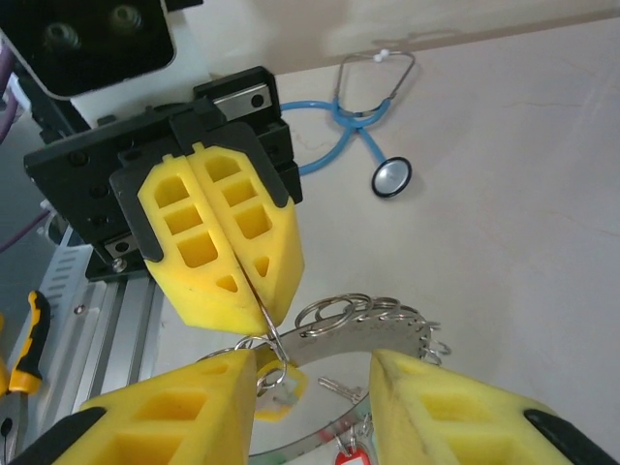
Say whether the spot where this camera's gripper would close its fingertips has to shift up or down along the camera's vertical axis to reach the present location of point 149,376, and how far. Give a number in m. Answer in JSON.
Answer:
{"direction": "down", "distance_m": 0.078}

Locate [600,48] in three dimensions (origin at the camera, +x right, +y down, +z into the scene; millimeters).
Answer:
(406, -255, 525)

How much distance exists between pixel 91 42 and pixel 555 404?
1.020 feet

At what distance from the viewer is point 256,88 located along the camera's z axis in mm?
163

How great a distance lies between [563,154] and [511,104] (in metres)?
0.104

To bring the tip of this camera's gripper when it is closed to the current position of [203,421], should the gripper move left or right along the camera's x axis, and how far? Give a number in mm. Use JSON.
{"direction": "left", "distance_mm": 18}

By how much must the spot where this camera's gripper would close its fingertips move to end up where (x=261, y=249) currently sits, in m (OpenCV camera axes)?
(-0.016, -0.028, 0.024)

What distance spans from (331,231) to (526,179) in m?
0.204

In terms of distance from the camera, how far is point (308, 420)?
10.12 inches

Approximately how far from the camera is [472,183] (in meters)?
0.384

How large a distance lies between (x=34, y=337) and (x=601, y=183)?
526 millimetres

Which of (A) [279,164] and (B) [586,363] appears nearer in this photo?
(A) [279,164]

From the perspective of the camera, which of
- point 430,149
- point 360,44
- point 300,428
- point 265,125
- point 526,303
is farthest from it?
point 360,44

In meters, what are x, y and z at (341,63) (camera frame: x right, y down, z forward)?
(0.052, -0.262, 0.589)

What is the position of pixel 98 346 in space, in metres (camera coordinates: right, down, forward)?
(-0.174, 0.095, 0.314)

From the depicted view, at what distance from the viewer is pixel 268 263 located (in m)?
0.117

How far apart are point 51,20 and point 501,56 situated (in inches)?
23.45

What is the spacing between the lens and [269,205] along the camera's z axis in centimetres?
12.5

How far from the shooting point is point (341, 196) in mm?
396

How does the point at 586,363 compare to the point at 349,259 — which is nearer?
the point at 586,363

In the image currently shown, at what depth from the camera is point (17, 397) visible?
275 mm

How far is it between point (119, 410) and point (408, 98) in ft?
1.672

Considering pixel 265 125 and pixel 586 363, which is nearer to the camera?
pixel 265 125

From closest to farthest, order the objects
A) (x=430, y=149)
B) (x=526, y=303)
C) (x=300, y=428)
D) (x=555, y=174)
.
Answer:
1. (x=300, y=428)
2. (x=526, y=303)
3. (x=555, y=174)
4. (x=430, y=149)

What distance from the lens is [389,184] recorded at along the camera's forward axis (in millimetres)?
381

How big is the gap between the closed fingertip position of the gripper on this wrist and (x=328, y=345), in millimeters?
43

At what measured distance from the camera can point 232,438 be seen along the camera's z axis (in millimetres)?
69
